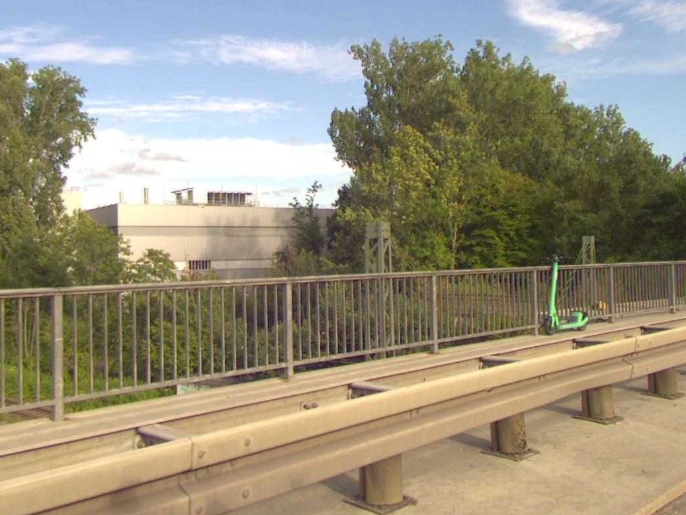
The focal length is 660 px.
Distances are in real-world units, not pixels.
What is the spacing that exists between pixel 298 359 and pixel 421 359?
7.21 meters

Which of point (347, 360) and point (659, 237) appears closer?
point (347, 360)

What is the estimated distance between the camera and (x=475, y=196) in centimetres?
5573

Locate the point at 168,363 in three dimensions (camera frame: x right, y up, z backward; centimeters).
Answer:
(-1260, -739, -4623)

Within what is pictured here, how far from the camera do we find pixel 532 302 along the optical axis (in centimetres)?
1026

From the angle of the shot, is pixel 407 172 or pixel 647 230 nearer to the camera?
pixel 407 172

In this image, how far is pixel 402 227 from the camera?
1977 inches

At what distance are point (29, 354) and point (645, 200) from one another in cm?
5731

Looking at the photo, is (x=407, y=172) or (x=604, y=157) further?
(x=604, y=157)

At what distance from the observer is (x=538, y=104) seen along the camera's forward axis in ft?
239

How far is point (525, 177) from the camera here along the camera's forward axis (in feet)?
183

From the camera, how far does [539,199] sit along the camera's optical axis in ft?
184

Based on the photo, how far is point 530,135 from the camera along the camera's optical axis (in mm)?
69663

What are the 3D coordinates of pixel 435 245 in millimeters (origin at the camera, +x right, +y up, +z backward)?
(7227, 951, -54561)

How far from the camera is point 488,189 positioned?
54.3 meters

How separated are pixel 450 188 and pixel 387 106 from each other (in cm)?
3238

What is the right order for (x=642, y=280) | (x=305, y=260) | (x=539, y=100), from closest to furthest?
1. (x=642, y=280)
2. (x=305, y=260)
3. (x=539, y=100)

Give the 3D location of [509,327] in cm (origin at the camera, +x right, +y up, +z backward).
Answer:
(229, -93, -970)

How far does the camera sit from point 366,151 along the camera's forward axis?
251 ft

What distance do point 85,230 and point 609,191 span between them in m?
41.4

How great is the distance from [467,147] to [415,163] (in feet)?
17.6

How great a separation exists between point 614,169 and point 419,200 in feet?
56.2

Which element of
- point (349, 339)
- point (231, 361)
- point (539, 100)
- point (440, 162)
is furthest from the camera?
point (539, 100)
